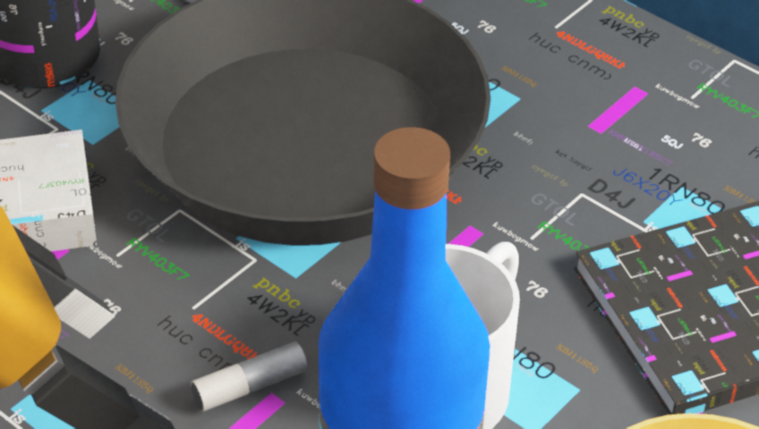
camera-to-bottle at pixel (405, 309) distance - 710 mm
camera-to-pan at pixel (294, 107) distance - 1144 mm
camera-to-battery at pixel (249, 376) distance - 960 mm
camera-to-point at (62, 249) distance - 1051 mm
camera-to-point at (430, 307) distance - 712 mm
